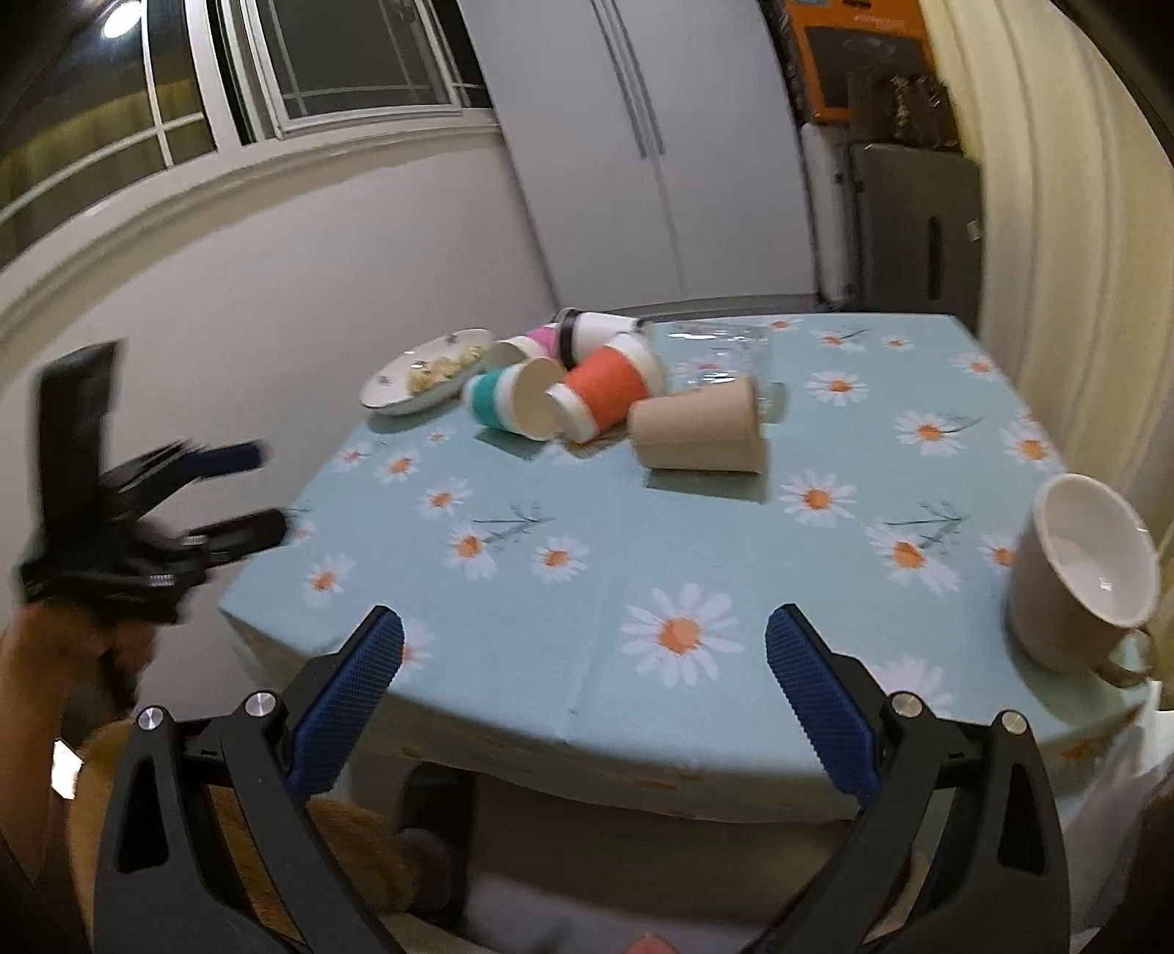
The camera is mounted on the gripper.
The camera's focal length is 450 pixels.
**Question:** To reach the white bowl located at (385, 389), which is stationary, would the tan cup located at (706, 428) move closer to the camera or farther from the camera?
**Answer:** farther

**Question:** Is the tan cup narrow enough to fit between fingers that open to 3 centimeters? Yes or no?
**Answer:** no

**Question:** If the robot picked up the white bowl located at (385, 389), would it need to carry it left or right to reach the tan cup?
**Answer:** right

